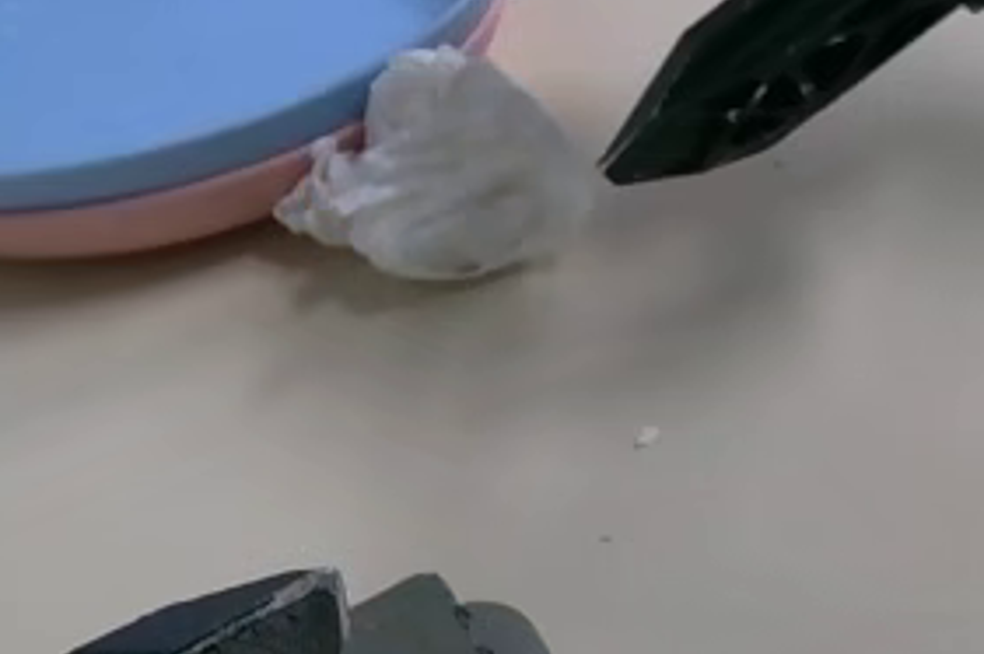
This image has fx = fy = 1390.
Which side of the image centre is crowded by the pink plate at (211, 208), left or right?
left
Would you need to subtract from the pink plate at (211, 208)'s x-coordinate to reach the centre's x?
no
